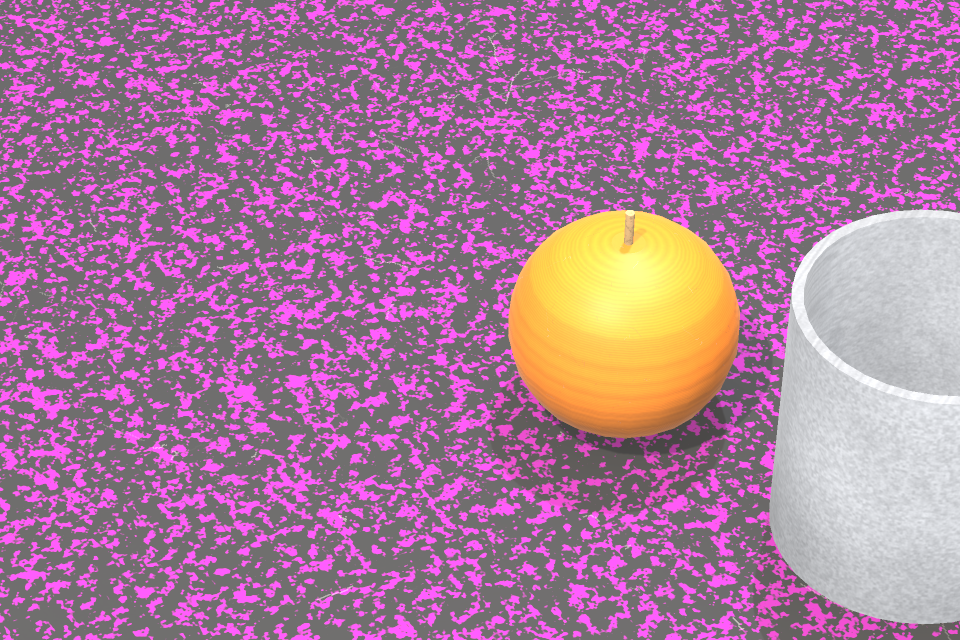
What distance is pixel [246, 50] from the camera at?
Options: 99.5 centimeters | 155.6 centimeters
99.5 centimeters
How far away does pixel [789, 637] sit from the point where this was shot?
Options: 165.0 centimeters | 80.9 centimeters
80.9 centimeters
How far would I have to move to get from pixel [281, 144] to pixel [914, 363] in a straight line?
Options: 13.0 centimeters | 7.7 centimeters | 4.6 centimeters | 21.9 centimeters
21.9 centimeters
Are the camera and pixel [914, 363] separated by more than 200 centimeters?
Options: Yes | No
No
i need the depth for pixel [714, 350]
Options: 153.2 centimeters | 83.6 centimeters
83.6 centimeters
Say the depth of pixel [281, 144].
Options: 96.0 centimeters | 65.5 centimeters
96.0 centimeters
